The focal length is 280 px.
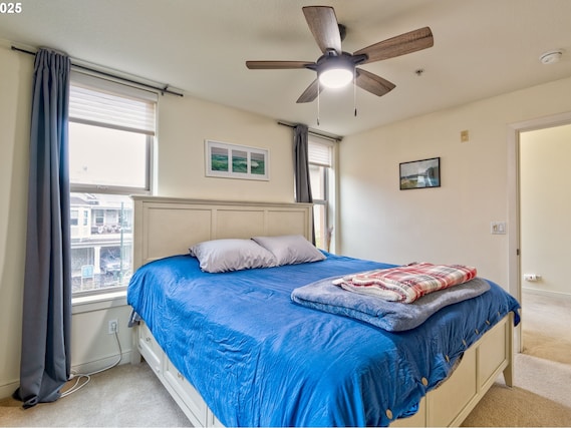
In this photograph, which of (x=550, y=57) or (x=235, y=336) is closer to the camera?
(x=235, y=336)

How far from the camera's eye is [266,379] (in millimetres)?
959

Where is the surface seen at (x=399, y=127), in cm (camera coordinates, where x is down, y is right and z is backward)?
(-108, 144, -349)

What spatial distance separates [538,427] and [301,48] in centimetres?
279

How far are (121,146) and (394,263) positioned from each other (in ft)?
10.7

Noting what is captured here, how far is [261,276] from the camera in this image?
6.74ft

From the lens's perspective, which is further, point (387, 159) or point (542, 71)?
point (387, 159)

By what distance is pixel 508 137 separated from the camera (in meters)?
2.62

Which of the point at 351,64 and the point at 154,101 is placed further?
the point at 154,101

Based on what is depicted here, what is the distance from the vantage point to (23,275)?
2080 mm

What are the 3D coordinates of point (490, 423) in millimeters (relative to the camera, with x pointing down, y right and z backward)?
(1234, 1206, -1618)

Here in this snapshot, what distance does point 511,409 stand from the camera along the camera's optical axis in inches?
68.0

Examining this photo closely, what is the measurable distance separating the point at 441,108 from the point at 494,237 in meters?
1.47

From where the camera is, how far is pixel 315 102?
116 inches

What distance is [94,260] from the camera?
2468 millimetres

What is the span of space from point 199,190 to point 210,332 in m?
1.90

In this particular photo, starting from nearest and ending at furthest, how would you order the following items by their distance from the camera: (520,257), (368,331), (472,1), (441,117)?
(368,331) → (472,1) → (520,257) → (441,117)

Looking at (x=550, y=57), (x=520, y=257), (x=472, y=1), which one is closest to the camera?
(x=472, y=1)

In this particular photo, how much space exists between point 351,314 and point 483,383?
116 centimetres

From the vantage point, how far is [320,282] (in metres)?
1.60

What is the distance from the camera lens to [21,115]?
82.6 inches

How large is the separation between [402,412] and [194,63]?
2537 millimetres

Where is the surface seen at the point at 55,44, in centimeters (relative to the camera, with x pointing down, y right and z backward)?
(-118, -160, -205)
